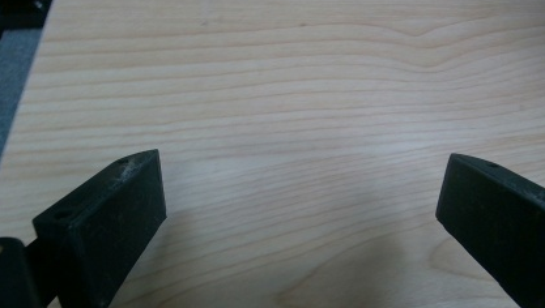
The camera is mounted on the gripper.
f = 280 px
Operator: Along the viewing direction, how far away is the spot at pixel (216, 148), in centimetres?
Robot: 12.0cm
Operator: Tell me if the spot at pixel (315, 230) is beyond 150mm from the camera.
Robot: no
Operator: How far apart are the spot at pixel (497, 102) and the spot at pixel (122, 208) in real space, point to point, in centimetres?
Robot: 17.4cm
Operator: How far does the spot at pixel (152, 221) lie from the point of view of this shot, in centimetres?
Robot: 8.2cm
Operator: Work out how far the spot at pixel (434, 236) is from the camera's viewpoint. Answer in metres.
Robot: 0.108m
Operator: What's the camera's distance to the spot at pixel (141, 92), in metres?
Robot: 0.131m
